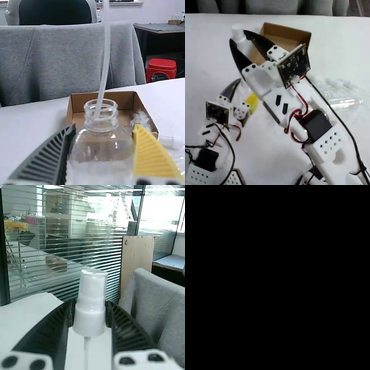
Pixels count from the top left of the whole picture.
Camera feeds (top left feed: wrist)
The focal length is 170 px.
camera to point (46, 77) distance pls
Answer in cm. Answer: I'd estimate 49.6 cm.
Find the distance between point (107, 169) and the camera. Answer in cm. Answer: Estimated at 10.2 cm.
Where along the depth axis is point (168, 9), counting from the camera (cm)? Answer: Close to 210.2 cm.
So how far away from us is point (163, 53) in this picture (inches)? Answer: Around 80.3 in.
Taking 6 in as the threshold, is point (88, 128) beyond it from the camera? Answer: no
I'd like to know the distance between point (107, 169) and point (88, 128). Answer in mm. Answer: I'd say 26 mm.
